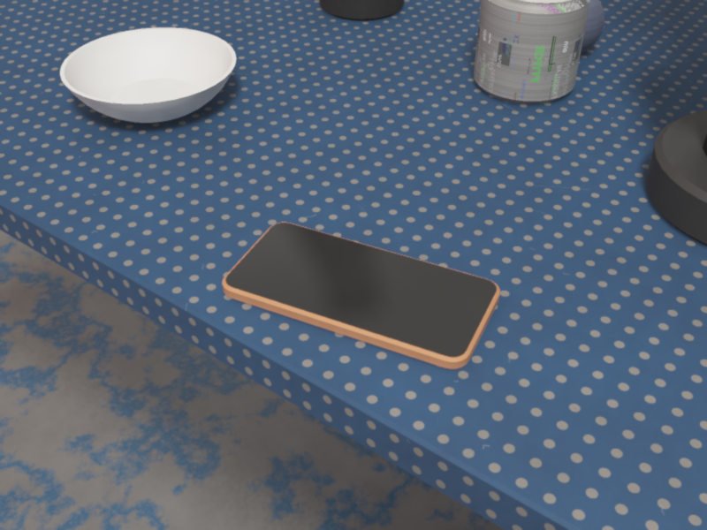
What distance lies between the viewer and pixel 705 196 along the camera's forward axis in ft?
1.650

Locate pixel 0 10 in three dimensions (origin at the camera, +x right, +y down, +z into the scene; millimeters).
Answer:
(-346, -250, 811)

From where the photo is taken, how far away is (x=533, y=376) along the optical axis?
432mm

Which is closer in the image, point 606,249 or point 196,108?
point 606,249

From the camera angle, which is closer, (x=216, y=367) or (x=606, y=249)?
(x=606, y=249)

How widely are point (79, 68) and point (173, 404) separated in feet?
2.787

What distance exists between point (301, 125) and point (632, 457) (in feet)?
1.174

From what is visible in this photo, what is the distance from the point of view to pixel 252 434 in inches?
53.23

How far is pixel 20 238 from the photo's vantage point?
564 millimetres

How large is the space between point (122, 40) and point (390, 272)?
13.71 inches

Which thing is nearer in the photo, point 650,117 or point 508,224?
point 508,224

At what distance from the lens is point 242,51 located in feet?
2.422

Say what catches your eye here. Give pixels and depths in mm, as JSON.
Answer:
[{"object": "phone", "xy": [366, 293], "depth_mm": 471}]

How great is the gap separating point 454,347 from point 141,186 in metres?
0.259

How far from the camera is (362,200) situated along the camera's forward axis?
0.557 metres

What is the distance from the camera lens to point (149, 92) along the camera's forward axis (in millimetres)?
669

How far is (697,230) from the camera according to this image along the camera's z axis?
515 millimetres

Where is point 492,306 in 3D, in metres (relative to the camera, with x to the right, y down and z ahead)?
(0.078, 0.024, 0.464)
